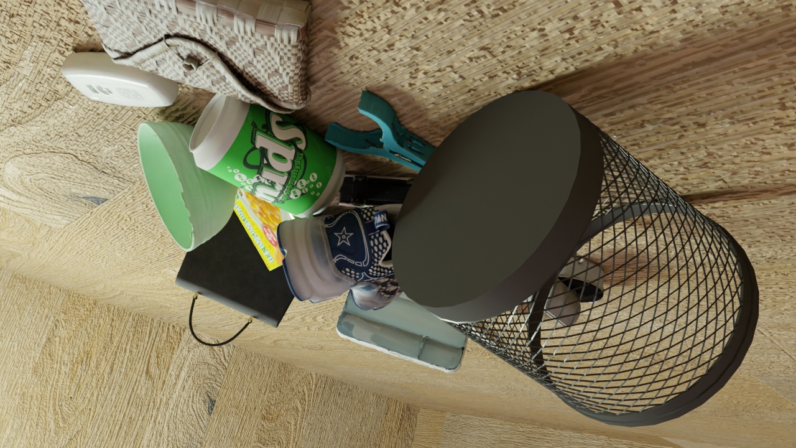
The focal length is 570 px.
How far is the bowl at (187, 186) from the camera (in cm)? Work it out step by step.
Opposite edges: (140, 123), (218, 232)
Real span ≈ 15.4 cm
Span in the image = √((218 - 140)² + (232 - 123)²) = 134 px
Depth = focal length · real span / span in the image = 570 · 15.4 / 134 = 65.5 cm
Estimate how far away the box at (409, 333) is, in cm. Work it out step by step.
Opposite edges: (343, 306), (465, 347)
Real span ≈ 19.5 cm
Span in the image = √((465 - 343)² + (347 - 306)²) = 129 px
Depth = focal length · real span / span in the image = 570 · 19.5 / 129 = 86.2 cm
